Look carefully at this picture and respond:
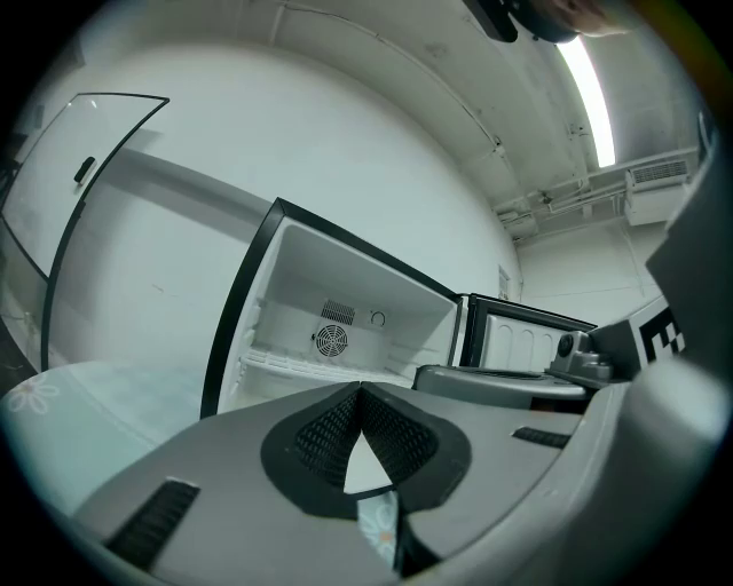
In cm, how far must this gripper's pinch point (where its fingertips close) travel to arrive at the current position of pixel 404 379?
31.6

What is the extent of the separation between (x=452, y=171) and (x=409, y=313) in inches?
72.42

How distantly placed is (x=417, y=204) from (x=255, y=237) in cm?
114.7

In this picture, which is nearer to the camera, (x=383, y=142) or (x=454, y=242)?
(x=383, y=142)

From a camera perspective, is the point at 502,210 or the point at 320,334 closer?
the point at 320,334

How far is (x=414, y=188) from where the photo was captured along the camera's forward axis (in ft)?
3.54

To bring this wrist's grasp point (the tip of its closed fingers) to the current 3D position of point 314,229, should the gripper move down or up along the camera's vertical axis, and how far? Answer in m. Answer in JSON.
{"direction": "up", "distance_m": 0.136}

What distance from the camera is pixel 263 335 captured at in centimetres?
34.1

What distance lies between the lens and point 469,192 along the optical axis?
1.56 metres

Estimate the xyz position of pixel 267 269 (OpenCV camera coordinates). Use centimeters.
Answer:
(-12.2, -2.8, 19.6)

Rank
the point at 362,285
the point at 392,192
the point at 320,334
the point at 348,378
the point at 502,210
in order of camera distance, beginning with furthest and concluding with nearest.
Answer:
the point at 502,210 > the point at 392,192 > the point at 320,334 > the point at 362,285 > the point at 348,378

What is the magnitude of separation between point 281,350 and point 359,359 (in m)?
0.20

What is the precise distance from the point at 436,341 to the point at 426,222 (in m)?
0.98

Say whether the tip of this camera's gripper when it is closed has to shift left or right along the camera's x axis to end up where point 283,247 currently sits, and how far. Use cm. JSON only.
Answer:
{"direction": "left", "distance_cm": 13.8}

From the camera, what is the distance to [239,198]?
589mm

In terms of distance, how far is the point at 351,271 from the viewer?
297mm

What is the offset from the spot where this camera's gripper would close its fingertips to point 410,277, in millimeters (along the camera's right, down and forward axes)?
(67, -79, 175)

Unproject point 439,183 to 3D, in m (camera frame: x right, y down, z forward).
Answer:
(0.623, -0.930, 1.269)

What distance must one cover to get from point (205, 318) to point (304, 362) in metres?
0.58

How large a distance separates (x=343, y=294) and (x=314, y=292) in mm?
74

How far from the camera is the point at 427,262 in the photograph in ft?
3.42

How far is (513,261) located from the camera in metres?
2.09

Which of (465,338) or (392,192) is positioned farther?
(392,192)

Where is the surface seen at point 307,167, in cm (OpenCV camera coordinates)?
(-28.0, -59.9, 69.9)

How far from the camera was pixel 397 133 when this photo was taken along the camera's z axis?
1.11m

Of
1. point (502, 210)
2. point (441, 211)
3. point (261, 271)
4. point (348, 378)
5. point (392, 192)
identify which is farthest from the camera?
point (502, 210)

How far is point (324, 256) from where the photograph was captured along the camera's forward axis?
268 mm
